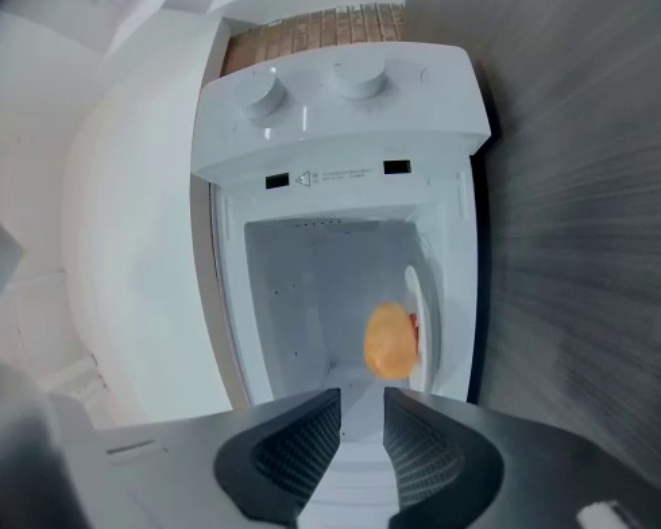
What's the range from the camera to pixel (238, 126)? It's about 0.144 metres away.
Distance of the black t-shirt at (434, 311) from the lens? I can't see the black t-shirt here.
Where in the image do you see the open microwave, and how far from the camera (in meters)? (336, 119), 0.130 metres
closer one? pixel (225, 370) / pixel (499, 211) The closer one is pixel (499, 211).
